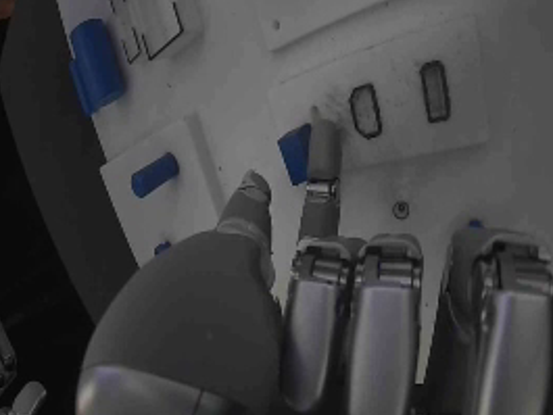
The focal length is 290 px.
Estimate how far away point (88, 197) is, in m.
0.35
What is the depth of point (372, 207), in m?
0.17
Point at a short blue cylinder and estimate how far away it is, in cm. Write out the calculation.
Location: (94, 67)
Endpoints: (80, 24), (107, 103)
Apparent size = √((107 - 80)² + (103 - 24)²) = 83 px
Real size ≈ 6.1 cm
Depth = focal length × real size / apparent size = 290 × 6.1 / 83 = 21.3 cm
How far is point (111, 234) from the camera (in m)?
0.35
